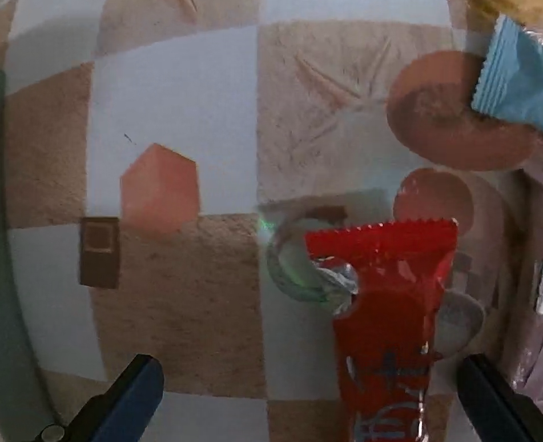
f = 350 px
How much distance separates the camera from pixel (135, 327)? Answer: ~13.7cm
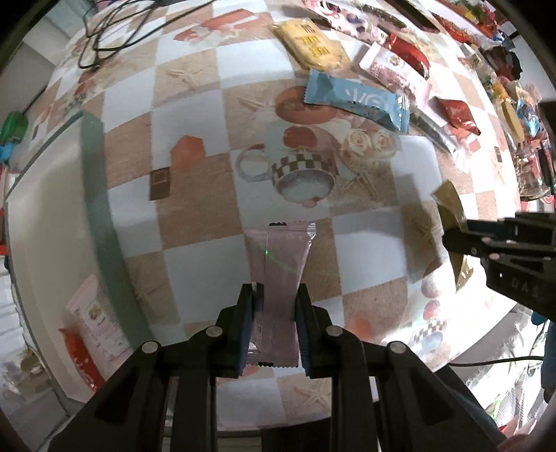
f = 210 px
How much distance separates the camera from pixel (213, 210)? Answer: ~15.3cm
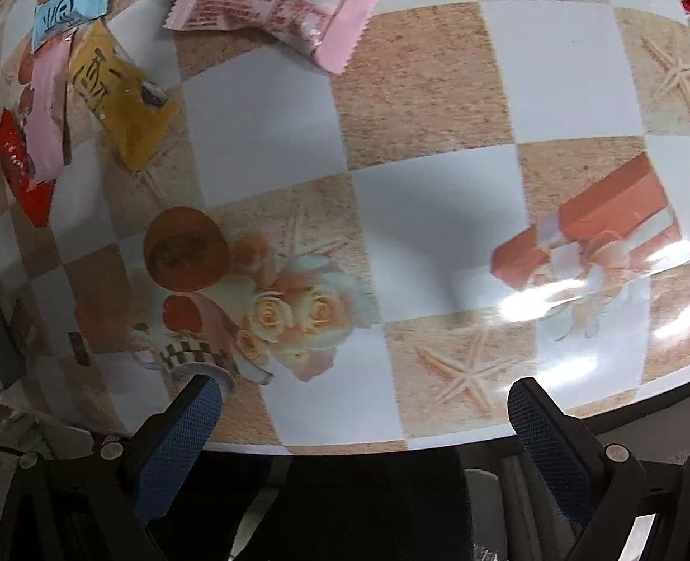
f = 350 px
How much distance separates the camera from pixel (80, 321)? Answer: ~18.7cm
